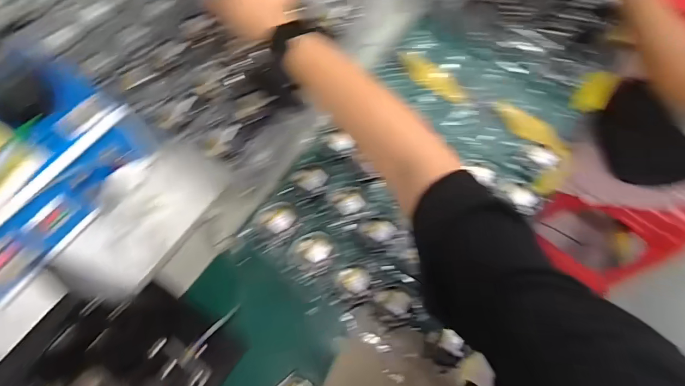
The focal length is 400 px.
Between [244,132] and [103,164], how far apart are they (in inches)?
6.15

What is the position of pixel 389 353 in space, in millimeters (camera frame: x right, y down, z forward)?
(51, 175, 445)

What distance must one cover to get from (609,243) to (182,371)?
4.022 ft

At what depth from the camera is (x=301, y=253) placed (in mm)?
473

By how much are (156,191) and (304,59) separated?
24.1 centimetres

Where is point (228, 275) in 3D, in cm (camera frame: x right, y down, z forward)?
(-13.3, 9.5, 46.7)

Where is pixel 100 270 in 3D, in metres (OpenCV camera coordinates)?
(-0.260, 0.083, 0.428)

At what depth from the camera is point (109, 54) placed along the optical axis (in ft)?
1.689

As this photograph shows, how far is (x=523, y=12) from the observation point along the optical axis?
586 mm

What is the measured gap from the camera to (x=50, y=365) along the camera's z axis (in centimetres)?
23.8

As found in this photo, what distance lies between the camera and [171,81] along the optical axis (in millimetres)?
477

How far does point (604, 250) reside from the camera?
3.937 feet

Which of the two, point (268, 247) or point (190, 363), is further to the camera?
point (268, 247)

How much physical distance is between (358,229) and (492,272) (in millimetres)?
231

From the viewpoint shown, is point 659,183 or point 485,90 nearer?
point 485,90

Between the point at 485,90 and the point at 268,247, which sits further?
the point at 485,90

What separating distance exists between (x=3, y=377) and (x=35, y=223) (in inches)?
9.02

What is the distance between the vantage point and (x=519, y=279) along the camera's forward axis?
0.269m

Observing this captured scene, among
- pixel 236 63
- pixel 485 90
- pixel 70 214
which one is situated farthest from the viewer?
pixel 485 90

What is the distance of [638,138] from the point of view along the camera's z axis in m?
0.762

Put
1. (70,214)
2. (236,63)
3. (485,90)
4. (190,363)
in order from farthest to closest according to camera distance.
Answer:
(485,90), (236,63), (70,214), (190,363)

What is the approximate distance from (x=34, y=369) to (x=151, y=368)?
0.150 metres

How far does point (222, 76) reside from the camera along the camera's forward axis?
487 millimetres
